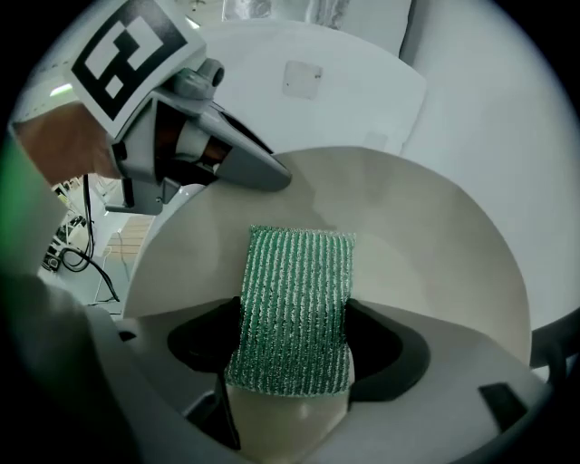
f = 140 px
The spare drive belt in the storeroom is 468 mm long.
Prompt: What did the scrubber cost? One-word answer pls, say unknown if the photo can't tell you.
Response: Unknown

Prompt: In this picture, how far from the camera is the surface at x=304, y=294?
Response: about 3.1 inches

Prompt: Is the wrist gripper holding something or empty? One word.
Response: Holding

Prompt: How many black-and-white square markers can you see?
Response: There is one black-and-white square marker.

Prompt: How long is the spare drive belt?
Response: The spare drive belt is 468 mm long.

